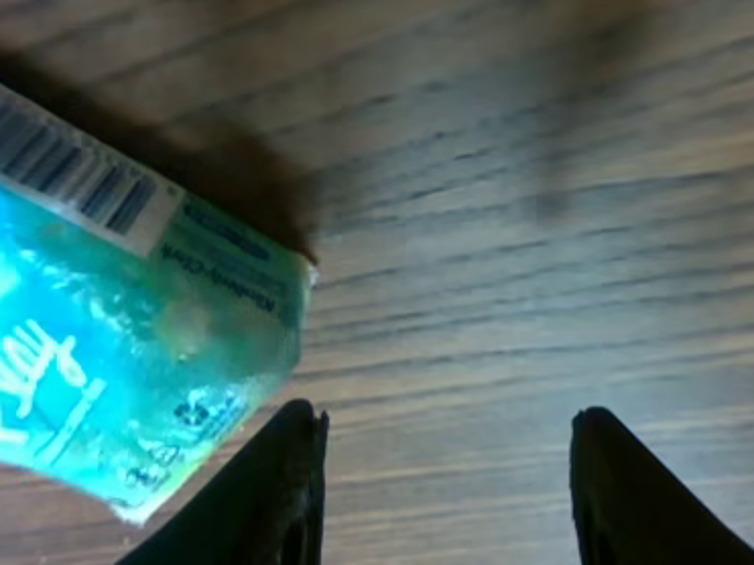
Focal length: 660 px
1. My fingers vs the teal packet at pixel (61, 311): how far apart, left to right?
Should be 0.051 m to the left.
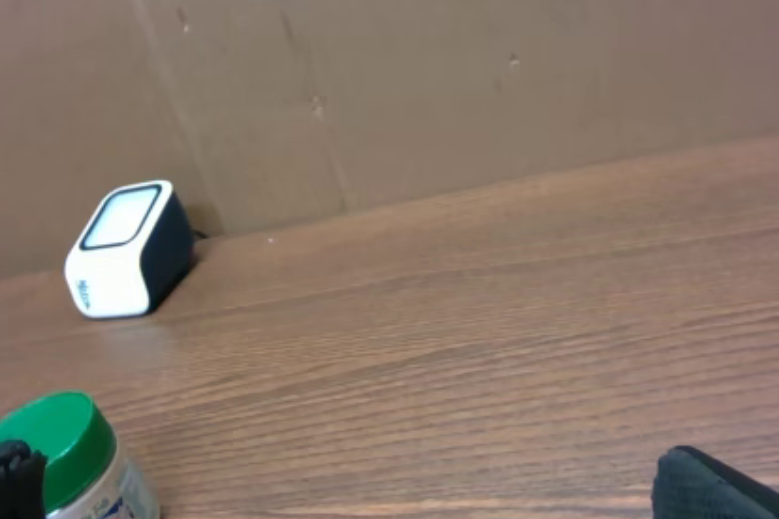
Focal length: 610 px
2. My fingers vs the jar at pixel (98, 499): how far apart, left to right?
Should be 0.127 m to the left.
